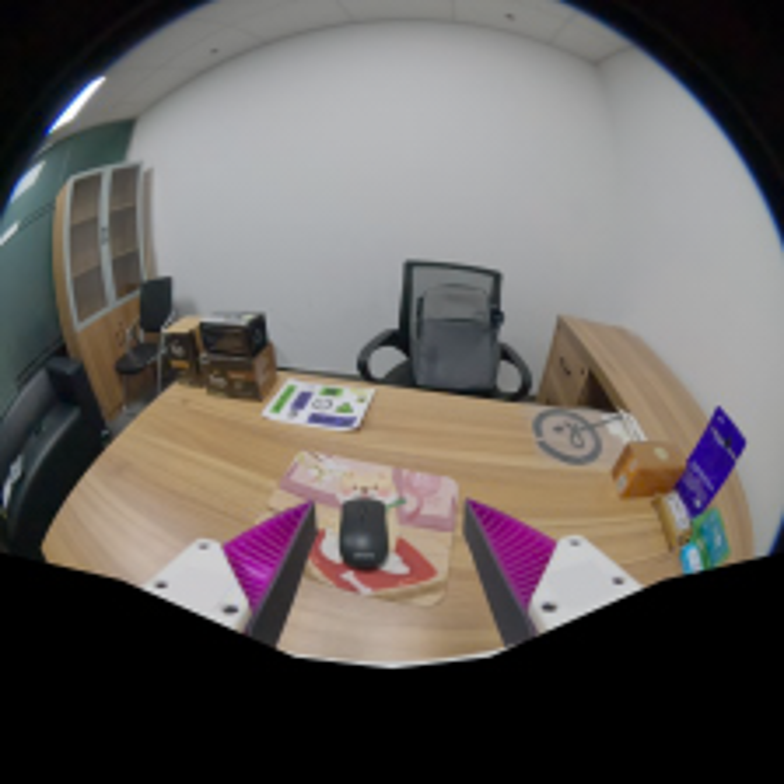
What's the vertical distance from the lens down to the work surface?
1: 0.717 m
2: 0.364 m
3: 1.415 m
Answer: 2: 0.364 m
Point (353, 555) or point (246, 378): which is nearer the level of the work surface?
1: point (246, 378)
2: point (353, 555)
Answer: 2: point (353, 555)
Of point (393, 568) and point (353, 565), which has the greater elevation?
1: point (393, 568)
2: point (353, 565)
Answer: 2: point (353, 565)
